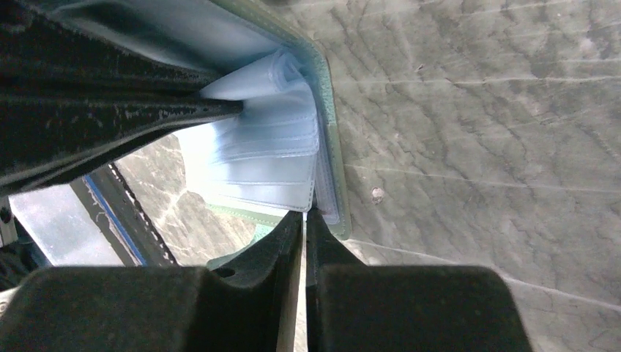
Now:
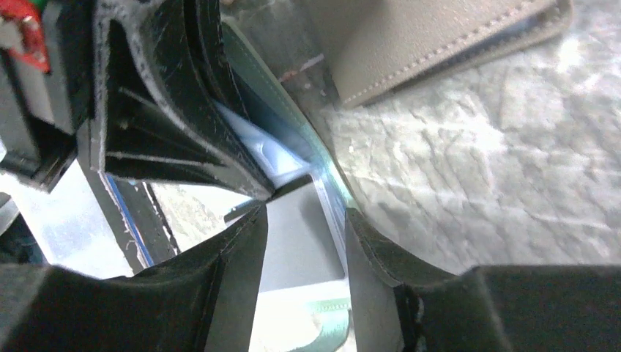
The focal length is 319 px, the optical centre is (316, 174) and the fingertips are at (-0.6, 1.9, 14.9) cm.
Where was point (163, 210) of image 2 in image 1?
[122, 173]
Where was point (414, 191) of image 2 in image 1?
[336, 86]
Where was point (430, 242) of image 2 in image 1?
[362, 143]
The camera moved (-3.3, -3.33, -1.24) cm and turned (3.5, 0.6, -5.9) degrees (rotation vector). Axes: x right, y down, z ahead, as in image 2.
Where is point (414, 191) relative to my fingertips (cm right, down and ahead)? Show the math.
In image 1: (336, 86)
Lens distortion: small
Without the rotation = (336, 86) rotated by (-3.5, -0.6, 5.9) degrees = (340, 109)
Parallax in y = 109 - 191 = -82 px
Pixels from centre = 109 - 174 = -65 px
Depth = (focal length × move down - pixels from centre × move ahead) / parallax = (319 × (-3.33) - (-65) × (-1.24)) / (-82) = (-1062.27 - 80.6) / (-82) = -1142.87 / (-82) = 13.9 cm
Right of the camera = (x - centre x) × depth / focal length = (414 - 316) × 13.9 / 319 = 4.3 cm
Down from the camera = (y - centre y) × depth / focal length = (191 - 174) × 13.9 / 319 = 0.7 cm
From the fingertips = (right, down, depth) - fingertips = (4.3, 0.7, 13.9) - (-0.6, 1.9, 14.9) = (4.9, -1.2, -1.0) cm
Would the fingertips close on that exact spot? maybe
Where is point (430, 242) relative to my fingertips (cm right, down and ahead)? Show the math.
In image 1: (362, 143)
Lens distortion: small
Without the rotation = (362, 143) rotated by (-3.5, -0.6, 5.9) degrees = (360, 167)
Parallax in y = 167 - 242 = -75 px
Pixels from centre = 167 - 174 = -7 px
Depth = (focal length × move down - pixels from centre × move ahead) / parallax = (319 × (-3.33) - (-7) × (-1.24)) / (-75) = (-1062.27 - 8.68) / (-75) = -1070.95 / (-75) = 14.3 cm
Right of the camera = (x - centre x) × depth / focal length = (430 - 316) × 14.3 / 319 = 5.1 cm
Down from the camera = (y - centre y) × depth / focal length = (242 - 174) × 14.3 / 319 = 3.0 cm
From the fingertips = (right, down, depth) - fingertips = (5.1, 3.0, 14.3) - (-0.6, 1.9, 14.9) = (5.7, 1.1, -0.6) cm
Would the fingertips close on that exact spot? no
